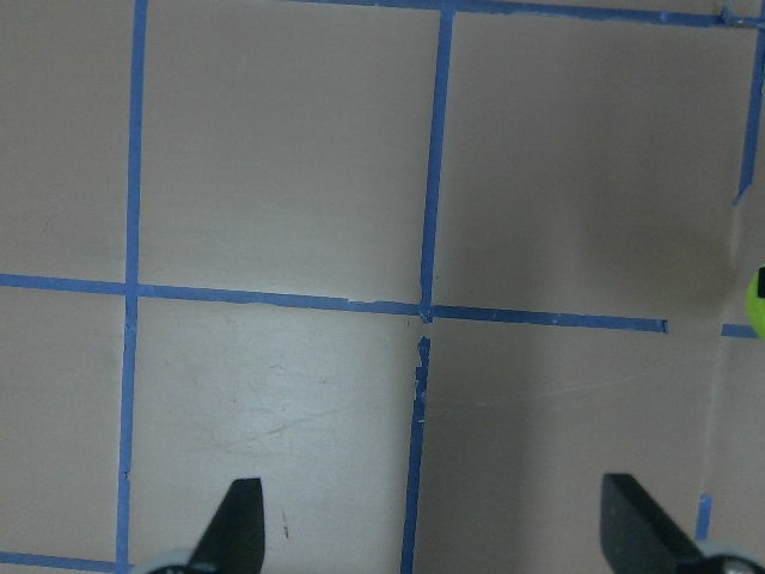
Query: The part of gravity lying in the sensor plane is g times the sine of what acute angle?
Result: 5°.
